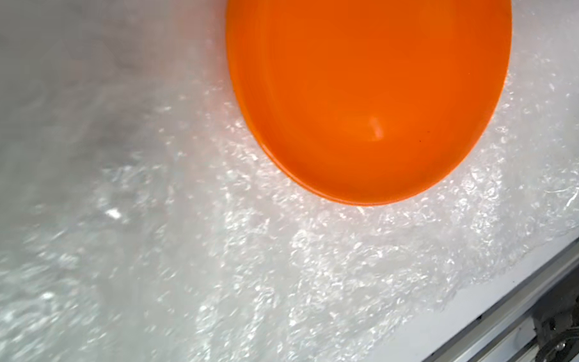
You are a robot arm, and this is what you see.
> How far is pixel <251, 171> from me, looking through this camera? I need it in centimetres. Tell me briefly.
The camera sees pixel <251, 171> at a depth of 21 centimetres.
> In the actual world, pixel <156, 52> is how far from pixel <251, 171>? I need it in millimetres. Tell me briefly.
The real-world distance between pixel <156, 52> and pixel <251, 171> is approximately 63 millimetres.
